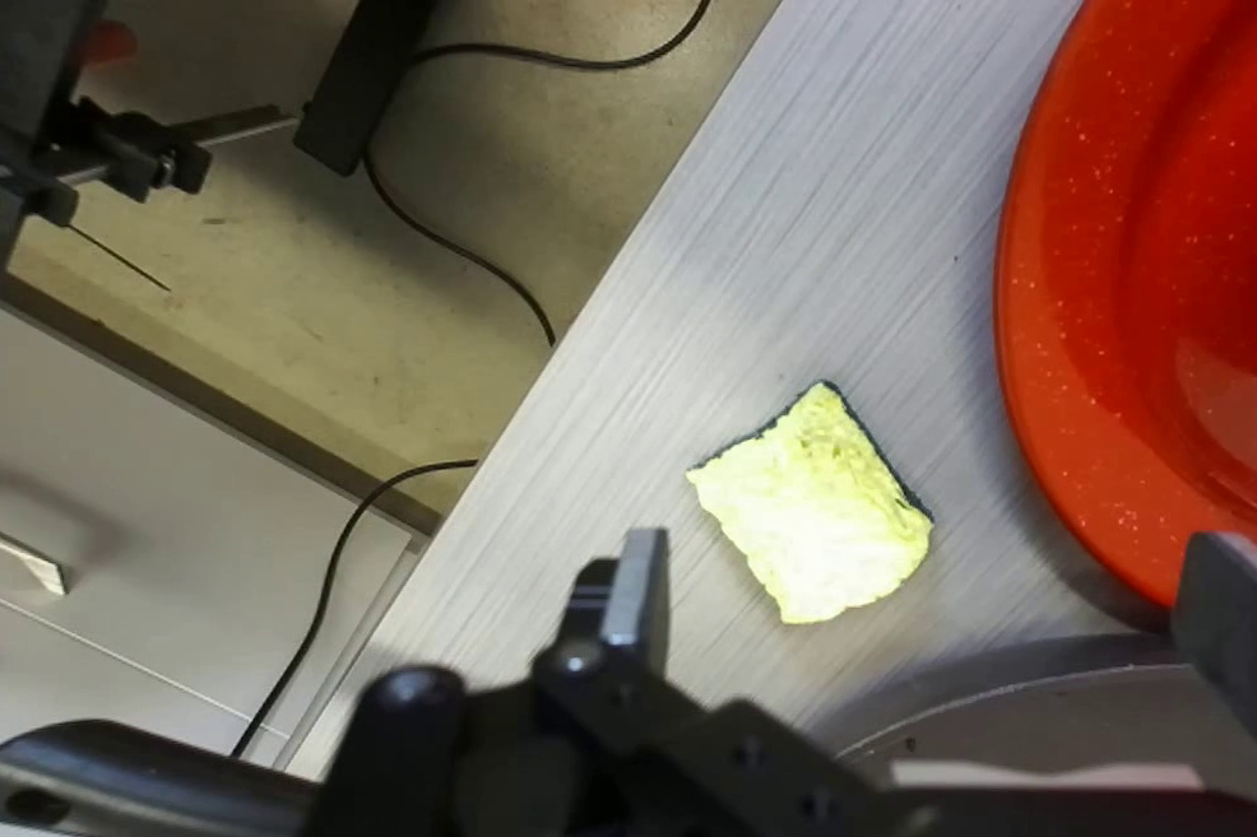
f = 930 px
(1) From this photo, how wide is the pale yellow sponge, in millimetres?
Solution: 53 millimetres
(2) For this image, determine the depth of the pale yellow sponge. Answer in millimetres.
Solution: 277 millimetres
